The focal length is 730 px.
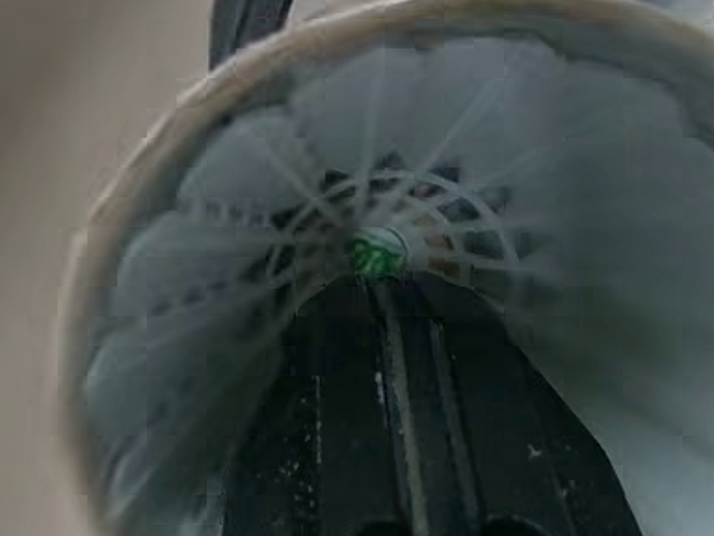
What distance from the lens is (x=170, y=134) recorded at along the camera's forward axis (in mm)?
66

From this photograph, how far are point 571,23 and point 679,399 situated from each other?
44 mm

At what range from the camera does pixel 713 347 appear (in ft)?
0.267

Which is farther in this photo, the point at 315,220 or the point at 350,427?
the point at 315,220

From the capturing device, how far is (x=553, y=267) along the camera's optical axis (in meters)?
0.095

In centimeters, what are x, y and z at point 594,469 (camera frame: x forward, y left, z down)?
(6.3, -2.0, 1.7)

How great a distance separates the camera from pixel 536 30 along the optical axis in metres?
0.072

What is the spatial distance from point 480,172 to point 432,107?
0.014 m

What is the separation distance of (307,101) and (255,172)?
10 millimetres

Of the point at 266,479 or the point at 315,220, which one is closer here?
the point at 266,479

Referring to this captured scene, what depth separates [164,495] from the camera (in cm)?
7.6

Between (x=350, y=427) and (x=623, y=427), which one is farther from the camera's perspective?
(x=623, y=427)

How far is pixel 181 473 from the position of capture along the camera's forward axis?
0.255 feet

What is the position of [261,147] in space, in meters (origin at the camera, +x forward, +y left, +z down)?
(0.076, 0.010, -0.013)

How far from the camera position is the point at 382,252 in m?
0.102

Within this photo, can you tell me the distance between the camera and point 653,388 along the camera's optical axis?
8.7 centimetres

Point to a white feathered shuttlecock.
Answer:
[194,265]

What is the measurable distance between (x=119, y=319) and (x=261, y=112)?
2.4 centimetres
